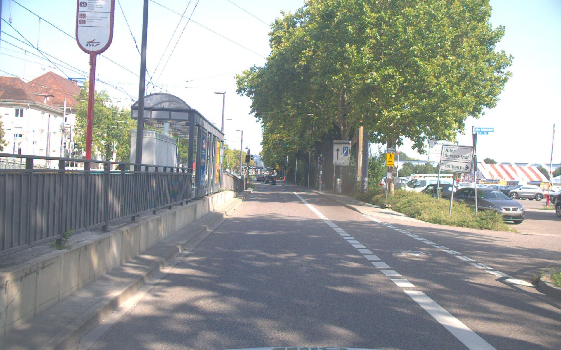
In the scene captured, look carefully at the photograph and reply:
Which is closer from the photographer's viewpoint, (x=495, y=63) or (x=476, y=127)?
(x=476, y=127)

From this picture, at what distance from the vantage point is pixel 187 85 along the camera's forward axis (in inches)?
1339

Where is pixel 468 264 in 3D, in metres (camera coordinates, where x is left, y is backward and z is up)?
(-3.19, -8.18, -1.54)

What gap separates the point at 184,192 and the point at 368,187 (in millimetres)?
24773

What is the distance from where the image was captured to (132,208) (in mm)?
7868

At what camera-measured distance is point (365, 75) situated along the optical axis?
75.1 feet

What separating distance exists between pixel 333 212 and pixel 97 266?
43.4ft

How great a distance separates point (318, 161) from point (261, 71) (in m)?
16.4

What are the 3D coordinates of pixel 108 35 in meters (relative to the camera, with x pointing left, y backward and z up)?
(2.53, -6.77, 1.87)

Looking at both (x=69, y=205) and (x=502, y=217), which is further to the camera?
(x=502, y=217)

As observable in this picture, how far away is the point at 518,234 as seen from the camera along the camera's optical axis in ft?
46.2

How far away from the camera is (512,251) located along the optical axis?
9.98 meters

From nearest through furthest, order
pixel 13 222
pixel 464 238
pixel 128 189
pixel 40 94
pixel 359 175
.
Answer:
pixel 13 222, pixel 128 189, pixel 464 238, pixel 359 175, pixel 40 94

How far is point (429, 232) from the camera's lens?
1284cm

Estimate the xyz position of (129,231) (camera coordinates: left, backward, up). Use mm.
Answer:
(2364, -7157, -865)

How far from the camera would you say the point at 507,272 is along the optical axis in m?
7.58

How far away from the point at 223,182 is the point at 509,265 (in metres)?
16.1

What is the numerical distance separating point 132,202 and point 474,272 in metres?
5.64

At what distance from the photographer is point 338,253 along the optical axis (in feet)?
28.8

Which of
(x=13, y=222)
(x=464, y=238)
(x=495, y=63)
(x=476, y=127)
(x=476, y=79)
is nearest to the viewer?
(x=13, y=222)

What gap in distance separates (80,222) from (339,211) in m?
14.4

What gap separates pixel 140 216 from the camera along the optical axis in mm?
8317

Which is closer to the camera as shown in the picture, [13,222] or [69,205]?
[13,222]
